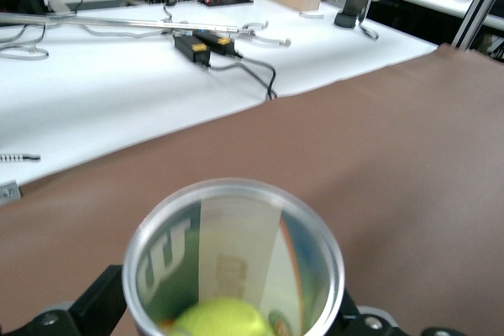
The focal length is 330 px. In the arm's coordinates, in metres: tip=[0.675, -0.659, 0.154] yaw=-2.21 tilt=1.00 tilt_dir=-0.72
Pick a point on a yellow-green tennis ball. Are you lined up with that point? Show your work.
Yellow-green tennis ball: at (223, 330)
Going straight down, the gripper lands at: (222, 287)
Offset right in the picture ≈ 0.002 m
Offset up in the picture ≈ -0.022 m
Picture right, in the arm's axes = (cos(yaw), sin(yaw)) = (cos(-2.21), sin(-2.21)) = (-0.597, -0.803)
Picture up, in the arm's axes = (-sin(yaw), cos(yaw)) = (0.803, -0.597)
Move = offset right × picture right + offset up × picture up = 0.002 × (-0.597, -0.803) + (-0.022) × (0.803, -0.597) = (-0.019, 0.012) m
New position = tip + move = (0.675, -0.659) + (-0.019, 0.012) = (0.656, -0.647) m
Distance to move = √((-0.019)² + 0.012²) = 0.022 m
Lined up (within 0.02 m)? 0.022 ≥ 0.02, so no
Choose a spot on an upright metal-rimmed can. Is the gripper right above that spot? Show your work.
Upright metal-rimmed can: at (233, 236)
Going straight down, the gripper lands at: (222, 287)
Offset right in the picture ≈ 0.003 m
Offset up in the picture ≈ 0.008 m
Picture right, in the arm's axes = (cos(yaw), sin(yaw)) = (cos(-2.21), sin(-2.21)) = (-0.597, -0.803)
Picture up, in the arm's axes = (-sin(yaw), cos(yaw)) = (0.803, -0.597)
Move = offset right × picture right + offset up × picture up = 0.003 × (-0.597, -0.803) + 0.008 × (0.803, -0.597) = (0.005, -0.007) m
New position = tip + move = (0.675, -0.659) + (0.005, -0.007) = (0.680, -0.666) m
Distance to move = √(0.005² + (-0.007)²) = 0.009 m
Lined up (within 0.02 m)? 0.009 < 0.02, so yes
